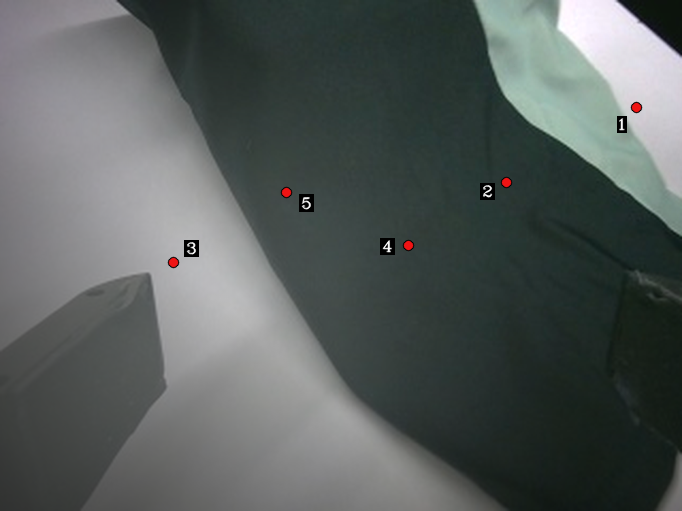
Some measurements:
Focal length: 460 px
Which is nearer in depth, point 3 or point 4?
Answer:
point 3
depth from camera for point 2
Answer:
21.0 centimetres
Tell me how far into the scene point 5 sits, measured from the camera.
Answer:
16.4 centimetres
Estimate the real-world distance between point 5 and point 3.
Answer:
4.5 centimetres
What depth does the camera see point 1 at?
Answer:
29.3 centimetres
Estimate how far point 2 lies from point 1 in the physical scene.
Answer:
15.4 centimetres
